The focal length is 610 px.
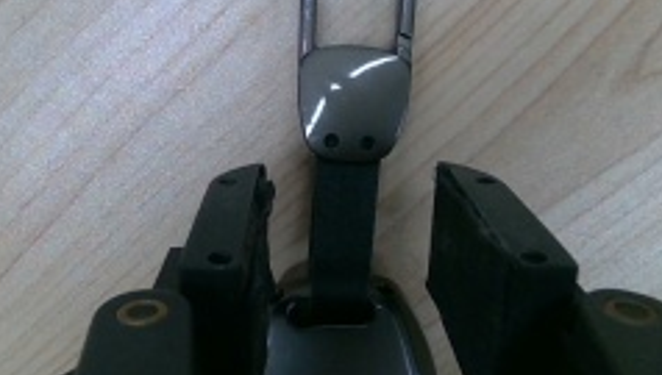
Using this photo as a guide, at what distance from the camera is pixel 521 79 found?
0.120 metres

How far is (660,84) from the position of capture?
0.121 metres

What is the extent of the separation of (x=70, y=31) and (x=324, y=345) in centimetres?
7.9

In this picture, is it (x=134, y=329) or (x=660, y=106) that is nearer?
(x=134, y=329)

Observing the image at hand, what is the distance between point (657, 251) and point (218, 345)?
0.098 m

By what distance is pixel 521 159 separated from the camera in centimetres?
12.4

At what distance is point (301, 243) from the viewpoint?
0.419ft

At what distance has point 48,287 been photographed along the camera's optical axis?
12.9cm

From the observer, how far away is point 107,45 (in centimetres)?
11.7

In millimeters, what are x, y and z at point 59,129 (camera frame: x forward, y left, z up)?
(120, 56, 12)

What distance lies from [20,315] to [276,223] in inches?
2.42

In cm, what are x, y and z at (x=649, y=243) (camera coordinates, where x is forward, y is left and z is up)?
(12.9, -6.5, -1.1)

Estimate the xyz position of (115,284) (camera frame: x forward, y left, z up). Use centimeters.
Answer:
(12.9, 4.7, -2.1)

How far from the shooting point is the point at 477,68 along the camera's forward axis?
0.120m

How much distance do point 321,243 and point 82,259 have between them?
0.053 meters

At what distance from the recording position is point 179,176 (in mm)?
123

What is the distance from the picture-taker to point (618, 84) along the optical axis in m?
0.121

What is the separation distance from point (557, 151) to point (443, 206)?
42 mm

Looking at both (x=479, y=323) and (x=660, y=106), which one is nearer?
(x=479, y=323)

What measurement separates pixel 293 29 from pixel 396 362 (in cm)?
6.7

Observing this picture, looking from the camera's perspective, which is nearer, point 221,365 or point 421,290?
point 221,365
